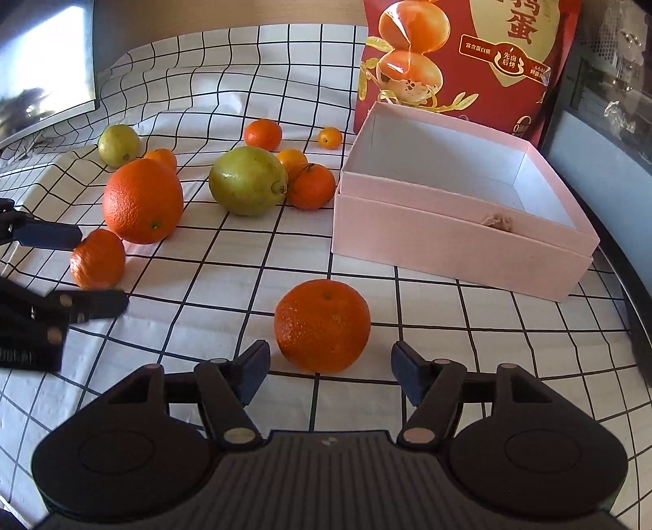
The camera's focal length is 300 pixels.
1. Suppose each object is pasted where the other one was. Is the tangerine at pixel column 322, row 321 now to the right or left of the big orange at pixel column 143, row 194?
left
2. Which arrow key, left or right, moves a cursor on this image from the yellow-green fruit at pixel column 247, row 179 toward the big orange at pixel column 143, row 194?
left
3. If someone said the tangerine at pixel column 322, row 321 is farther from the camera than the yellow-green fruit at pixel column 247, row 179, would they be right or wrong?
wrong
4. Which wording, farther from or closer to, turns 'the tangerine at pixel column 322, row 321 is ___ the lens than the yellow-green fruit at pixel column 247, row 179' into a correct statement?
closer to
